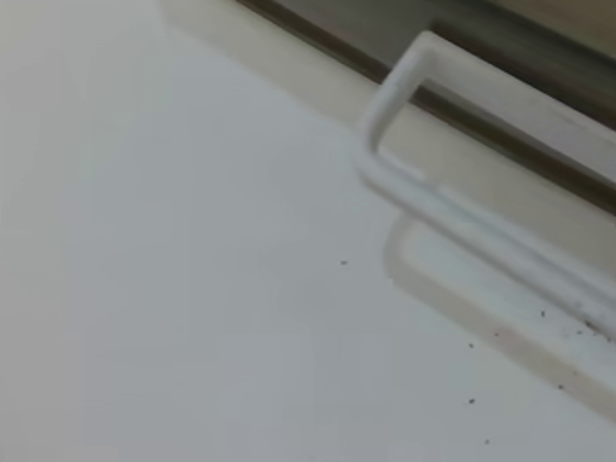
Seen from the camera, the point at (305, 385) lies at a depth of 28.0 cm.
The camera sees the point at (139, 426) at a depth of 28.8 cm.
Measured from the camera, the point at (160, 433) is 28.6 cm away.
